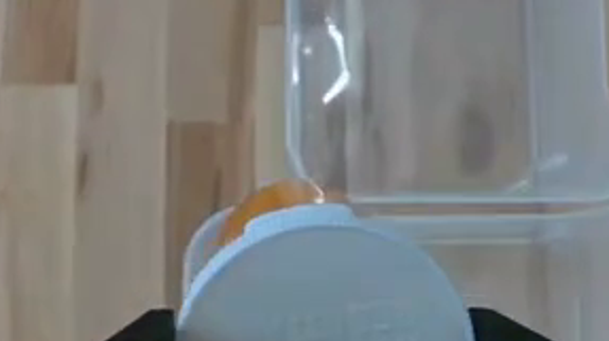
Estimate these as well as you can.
Q1. Give the 3D distance separating pixel (323, 121) and pixel (96, 246).
A: 12.6 cm B: 24.6 cm C: 6.5 cm
A1. A

Q2. Need depth of pixel (39, 223) from the camera.
A: 32.4 cm B: 5.4 cm C: 9.8 cm D: 17.8 cm
A2. A

Q3. Less than 70 cm from the camera: is that where pixel (446, 123) is?
A: No B: Yes
A3. B

Q4. Please report the distance between the lens and pixel (374, 136).
A: 74.0 cm B: 34.5 cm C: 158.6 cm D: 340.0 cm
A4. B

